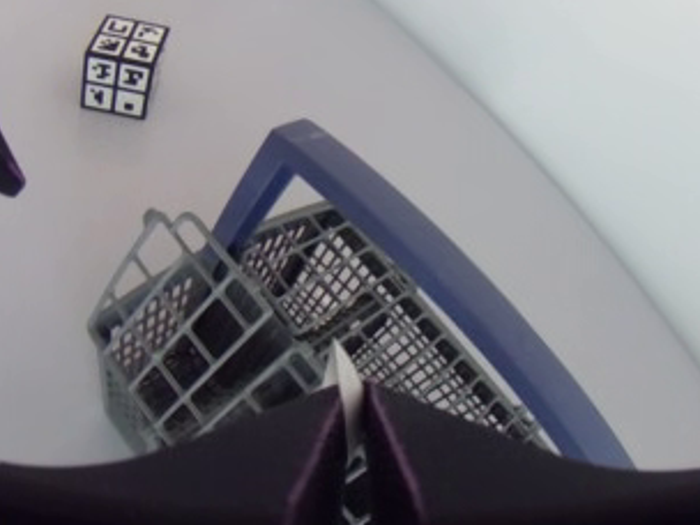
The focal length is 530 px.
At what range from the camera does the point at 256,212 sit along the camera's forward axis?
0.20 m

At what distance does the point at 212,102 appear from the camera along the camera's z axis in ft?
1.50

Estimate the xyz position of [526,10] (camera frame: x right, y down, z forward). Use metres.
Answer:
(0.214, -0.309, 0.562)

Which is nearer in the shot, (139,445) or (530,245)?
(139,445)

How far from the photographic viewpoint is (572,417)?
14.3 cm

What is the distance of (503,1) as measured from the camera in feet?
1.89

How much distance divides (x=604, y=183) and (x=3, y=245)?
0.62 meters

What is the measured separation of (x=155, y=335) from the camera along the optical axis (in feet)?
0.73

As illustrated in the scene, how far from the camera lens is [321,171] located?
0.559 ft

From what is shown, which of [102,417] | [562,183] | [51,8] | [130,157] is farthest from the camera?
[562,183]

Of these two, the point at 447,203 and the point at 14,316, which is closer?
the point at 14,316

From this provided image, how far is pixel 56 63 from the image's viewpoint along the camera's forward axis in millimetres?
407

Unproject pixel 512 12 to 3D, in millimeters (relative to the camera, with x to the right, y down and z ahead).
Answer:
(200, -310, 575)

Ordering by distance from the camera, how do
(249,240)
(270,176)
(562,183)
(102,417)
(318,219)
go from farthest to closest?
(562,183) > (102,417) > (318,219) > (249,240) > (270,176)

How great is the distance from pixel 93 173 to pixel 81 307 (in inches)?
4.52

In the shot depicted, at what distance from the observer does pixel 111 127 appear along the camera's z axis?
396mm

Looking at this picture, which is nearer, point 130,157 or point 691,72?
point 130,157

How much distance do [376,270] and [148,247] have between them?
181 mm

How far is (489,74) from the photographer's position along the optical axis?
635 millimetres

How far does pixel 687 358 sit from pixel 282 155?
0.61 meters

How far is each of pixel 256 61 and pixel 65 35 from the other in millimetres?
204

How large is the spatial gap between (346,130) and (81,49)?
279 millimetres

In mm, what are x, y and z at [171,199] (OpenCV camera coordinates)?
(-137, -48, 384)
